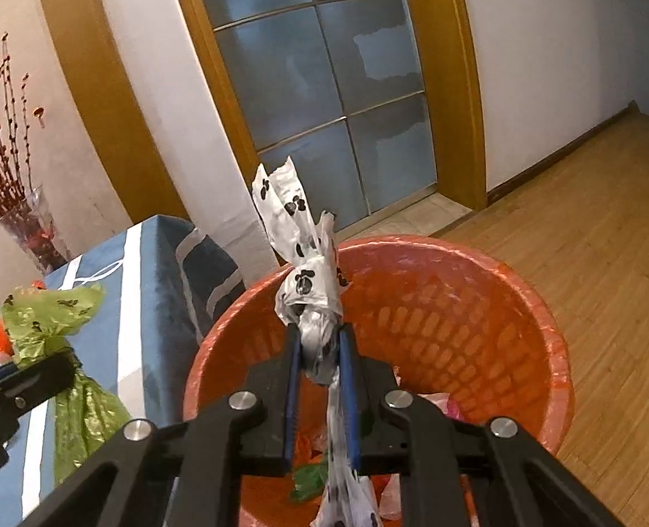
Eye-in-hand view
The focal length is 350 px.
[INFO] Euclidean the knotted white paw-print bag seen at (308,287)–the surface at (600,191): 202.1 centimeters.
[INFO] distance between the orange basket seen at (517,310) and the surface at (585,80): 243.5 centimeters.
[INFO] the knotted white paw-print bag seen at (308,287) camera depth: 12.3 centimeters.
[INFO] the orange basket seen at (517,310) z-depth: 23.2 centimeters.
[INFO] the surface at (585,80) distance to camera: 155.8 centimeters.
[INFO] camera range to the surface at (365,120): 139.7 centimeters.
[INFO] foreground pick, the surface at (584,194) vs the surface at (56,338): The surface at (56,338).
